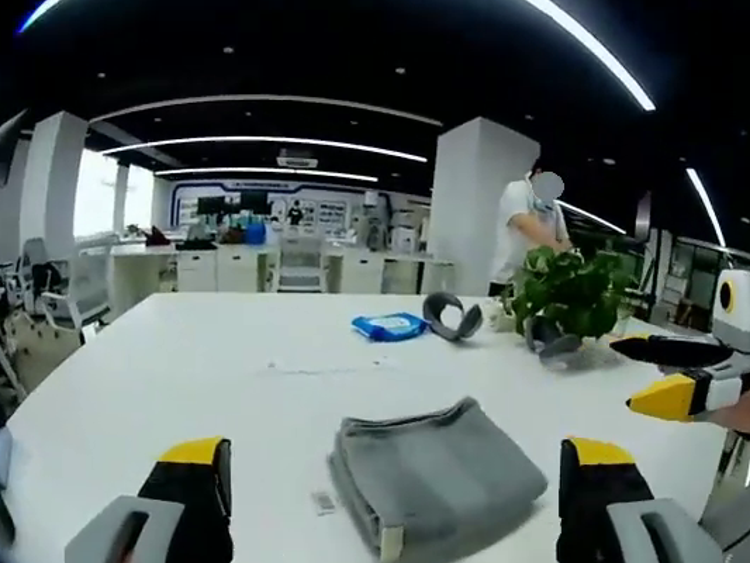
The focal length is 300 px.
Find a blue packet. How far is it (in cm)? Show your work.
Location: (397, 327)
Edge pixels: (353, 327), (427, 327)
Size in the image = 427 - 353 = 74 px
Physical size ~ 18.7 cm
Distance = focal length * physical size / size in the image = 300 * 18.7 / 74 = 75.8 cm
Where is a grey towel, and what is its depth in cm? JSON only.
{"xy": [425, 482], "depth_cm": 24.2}
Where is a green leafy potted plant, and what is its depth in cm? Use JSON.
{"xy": [576, 292], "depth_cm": 66.5}
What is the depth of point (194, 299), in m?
0.808
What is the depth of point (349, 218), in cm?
581.7
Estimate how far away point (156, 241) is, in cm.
251.6
